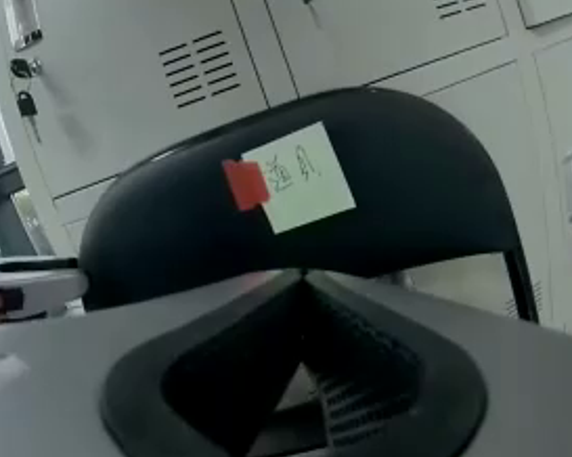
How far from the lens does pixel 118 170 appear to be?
0.30m

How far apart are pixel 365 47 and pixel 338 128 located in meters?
0.10

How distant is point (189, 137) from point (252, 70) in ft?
0.29

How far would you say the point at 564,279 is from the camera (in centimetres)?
40.3

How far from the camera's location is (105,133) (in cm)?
28.3

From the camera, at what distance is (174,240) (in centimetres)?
27.6

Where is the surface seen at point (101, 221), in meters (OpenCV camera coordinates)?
(-0.171, 0.001, 0.281)

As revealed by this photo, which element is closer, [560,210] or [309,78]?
[309,78]

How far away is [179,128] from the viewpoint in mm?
285

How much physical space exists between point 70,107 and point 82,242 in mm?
133

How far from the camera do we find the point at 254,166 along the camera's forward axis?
0.27m

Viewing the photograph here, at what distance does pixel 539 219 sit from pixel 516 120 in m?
0.14

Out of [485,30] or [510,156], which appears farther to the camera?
[510,156]

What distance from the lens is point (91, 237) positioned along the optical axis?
0.28m

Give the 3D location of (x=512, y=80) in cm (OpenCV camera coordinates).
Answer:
(26.0, -15.0, 28.1)

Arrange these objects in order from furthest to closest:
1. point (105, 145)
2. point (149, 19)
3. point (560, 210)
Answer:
1. point (560, 210)
2. point (105, 145)
3. point (149, 19)

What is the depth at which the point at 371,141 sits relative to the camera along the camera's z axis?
25.1cm
